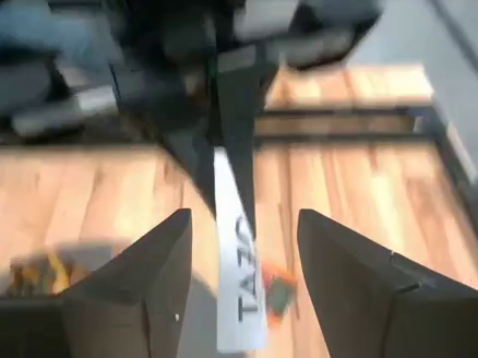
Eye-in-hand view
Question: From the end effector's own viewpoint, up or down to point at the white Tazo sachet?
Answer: down

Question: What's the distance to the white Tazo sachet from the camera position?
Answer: ~11.8 cm

